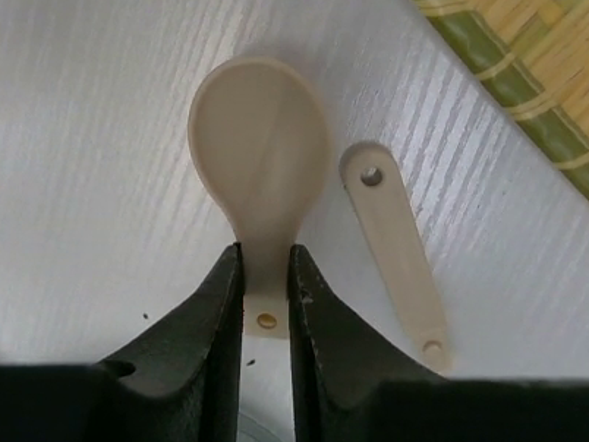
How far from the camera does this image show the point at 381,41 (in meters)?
0.143

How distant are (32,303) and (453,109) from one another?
0.136 metres

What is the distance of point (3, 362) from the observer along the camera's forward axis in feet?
0.606

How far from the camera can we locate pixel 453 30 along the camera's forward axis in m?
0.129

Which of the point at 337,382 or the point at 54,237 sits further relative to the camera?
the point at 54,237

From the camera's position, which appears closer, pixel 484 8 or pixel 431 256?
pixel 484 8

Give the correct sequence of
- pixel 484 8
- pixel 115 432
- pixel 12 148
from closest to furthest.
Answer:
pixel 115 432 → pixel 484 8 → pixel 12 148

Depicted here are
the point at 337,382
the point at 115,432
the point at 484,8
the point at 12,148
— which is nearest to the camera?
the point at 115,432

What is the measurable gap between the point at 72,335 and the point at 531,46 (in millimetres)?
154

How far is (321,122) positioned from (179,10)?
0.047 metres

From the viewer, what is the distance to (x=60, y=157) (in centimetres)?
15.8

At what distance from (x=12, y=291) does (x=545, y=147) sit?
15.7 centimetres

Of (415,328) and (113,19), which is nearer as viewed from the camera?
(113,19)

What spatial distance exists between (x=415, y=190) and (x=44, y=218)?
0.349 feet

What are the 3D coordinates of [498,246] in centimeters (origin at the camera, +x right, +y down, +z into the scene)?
(5.7, 0.7, 16.3)

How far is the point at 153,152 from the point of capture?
15.6 centimetres

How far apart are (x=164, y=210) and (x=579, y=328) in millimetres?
125

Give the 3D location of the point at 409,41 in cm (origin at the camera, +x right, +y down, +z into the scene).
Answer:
(2.9, -4.5, 14.3)

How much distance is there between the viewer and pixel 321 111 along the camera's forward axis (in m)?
0.135

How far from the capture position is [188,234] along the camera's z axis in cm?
16.5

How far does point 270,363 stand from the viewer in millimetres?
181

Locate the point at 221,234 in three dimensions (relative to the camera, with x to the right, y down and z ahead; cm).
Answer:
(-2.1, 0.4, 16.5)

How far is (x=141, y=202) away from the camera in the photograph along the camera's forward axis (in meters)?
0.162
